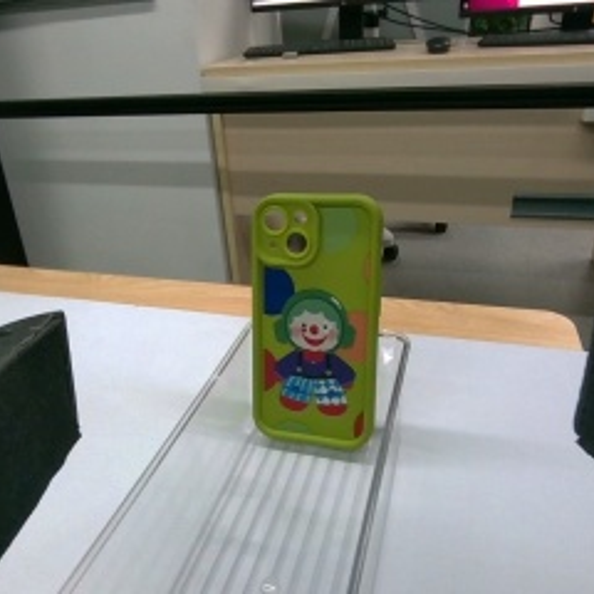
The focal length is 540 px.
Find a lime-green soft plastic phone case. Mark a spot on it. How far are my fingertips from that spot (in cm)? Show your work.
Where the fingertips would meet: pixel (318, 327), depth ~ 11.2 cm
Lime-green soft plastic phone case: pixel (315, 228), depth ~ 30.3 cm
Forward = object depth - fingertip depth = 30.3 - 11.2 = 19.1 cm
Right of the fingertips ~ 1.4 cm
Down from the fingertips ~ -4.4 cm
Straight-line distance = sqrt(forward**2 + right**2 + down**2) = sqrt(19.1**2 + 1.4**2 + (-4.4)**2) = 19.7 cm
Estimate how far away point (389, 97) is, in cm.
103.5
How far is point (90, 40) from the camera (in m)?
1.475
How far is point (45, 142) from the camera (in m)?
1.695
